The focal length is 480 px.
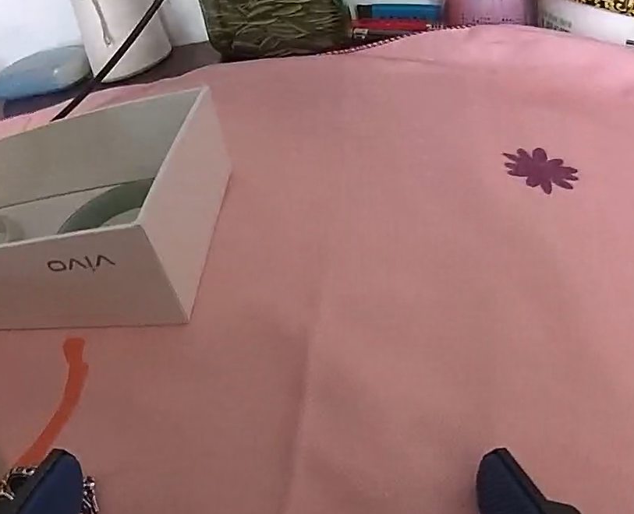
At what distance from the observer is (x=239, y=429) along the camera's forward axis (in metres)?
0.129

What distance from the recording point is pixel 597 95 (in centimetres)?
24.0

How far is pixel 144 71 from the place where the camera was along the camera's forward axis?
37.9cm

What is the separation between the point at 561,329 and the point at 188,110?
17.2cm

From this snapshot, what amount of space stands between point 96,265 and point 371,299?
0.296 feet

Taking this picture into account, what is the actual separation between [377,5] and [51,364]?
354 millimetres

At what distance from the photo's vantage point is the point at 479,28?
28.4 cm

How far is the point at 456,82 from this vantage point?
0.882 feet

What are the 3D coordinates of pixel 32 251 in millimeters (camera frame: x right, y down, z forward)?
(-93, -4, 138)

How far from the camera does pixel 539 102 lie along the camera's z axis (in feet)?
0.803

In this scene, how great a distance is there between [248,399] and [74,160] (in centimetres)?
16.3

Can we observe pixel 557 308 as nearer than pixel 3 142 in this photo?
Yes

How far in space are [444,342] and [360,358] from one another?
0.026 m

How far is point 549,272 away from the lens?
0.156 m

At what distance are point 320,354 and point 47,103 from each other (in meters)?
0.395

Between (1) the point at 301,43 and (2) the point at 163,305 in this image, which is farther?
(1) the point at 301,43

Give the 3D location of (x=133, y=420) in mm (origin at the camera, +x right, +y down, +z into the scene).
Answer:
(-57, 50, 135)

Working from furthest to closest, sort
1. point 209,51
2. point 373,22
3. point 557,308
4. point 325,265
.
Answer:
point 209,51 > point 373,22 > point 325,265 > point 557,308

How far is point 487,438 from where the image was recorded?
11.7 centimetres

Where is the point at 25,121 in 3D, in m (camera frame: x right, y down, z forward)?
(-0.242, -0.125, 0.343)

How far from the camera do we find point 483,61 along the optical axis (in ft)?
0.922

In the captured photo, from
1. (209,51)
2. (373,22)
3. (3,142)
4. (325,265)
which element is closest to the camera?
(325,265)
